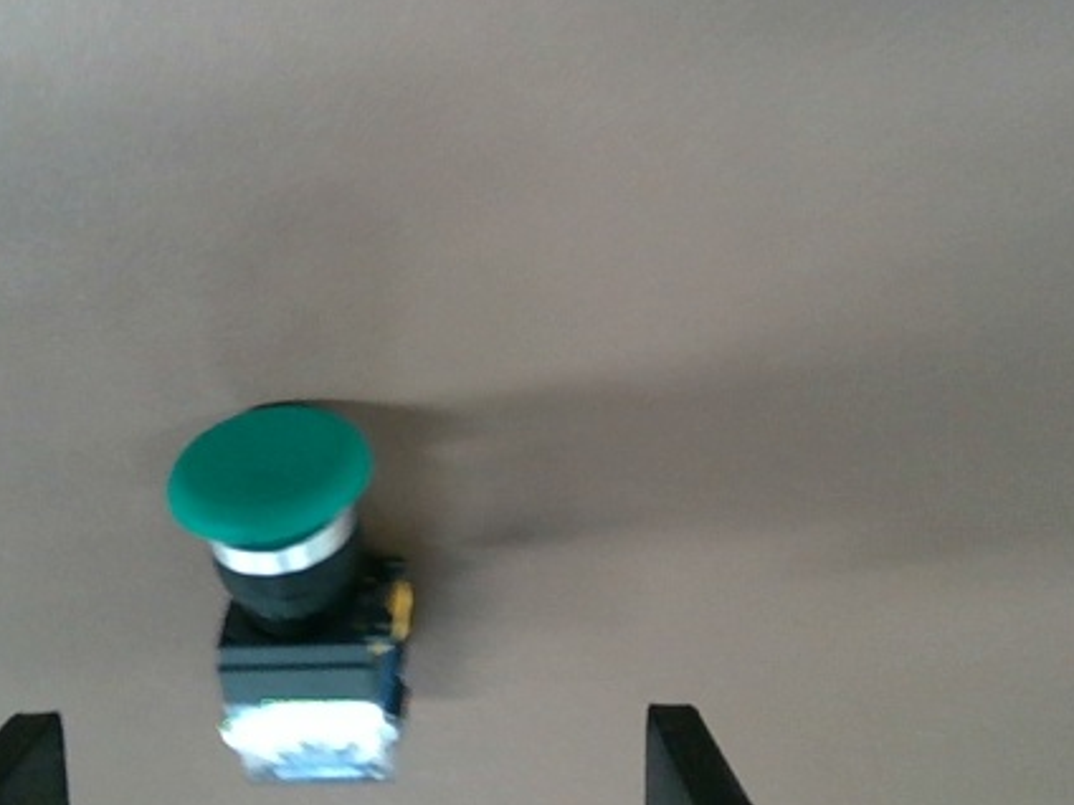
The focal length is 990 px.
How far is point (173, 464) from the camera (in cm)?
18.7
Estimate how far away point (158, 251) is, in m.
0.185
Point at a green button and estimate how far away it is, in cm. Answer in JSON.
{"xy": [277, 469], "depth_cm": 18.4}
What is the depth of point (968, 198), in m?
0.168
